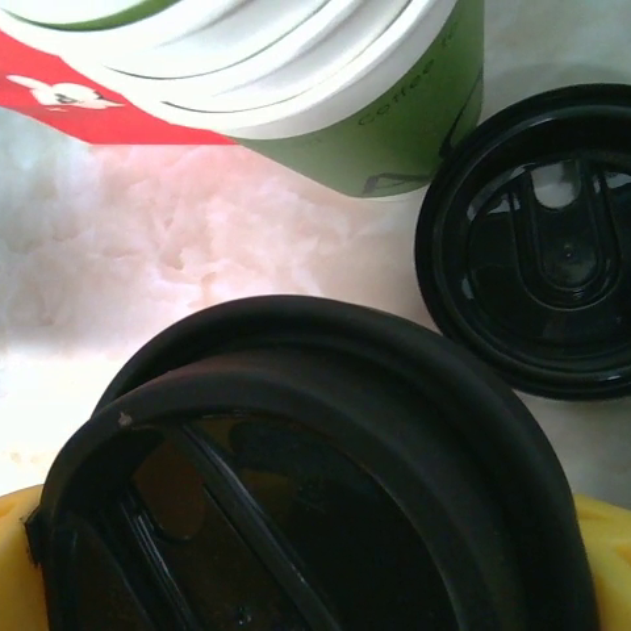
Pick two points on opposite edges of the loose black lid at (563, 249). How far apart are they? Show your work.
True size: about 8.9 cm
Edge pixels: (563, 88), (563, 397)
Size in the image = 397 - 88 = 309 px
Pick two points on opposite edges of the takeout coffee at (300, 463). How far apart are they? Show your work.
True size: about 7.2 cm
Edge pixels: (54, 463), (558, 463)
Size in the image = 558 - 54 = 504 px
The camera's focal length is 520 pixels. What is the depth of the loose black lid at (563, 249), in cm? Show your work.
Depth = focal length * true size / size in the image = 520 * 8.9 / 309 = 15.0 cm
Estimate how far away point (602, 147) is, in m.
0.151
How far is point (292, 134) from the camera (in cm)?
10.4
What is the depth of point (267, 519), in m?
0.067
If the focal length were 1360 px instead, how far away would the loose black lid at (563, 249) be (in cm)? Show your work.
Depth = focal length * true size / size in the image = 1360 * 8.9 / 309 = 39.2 cm
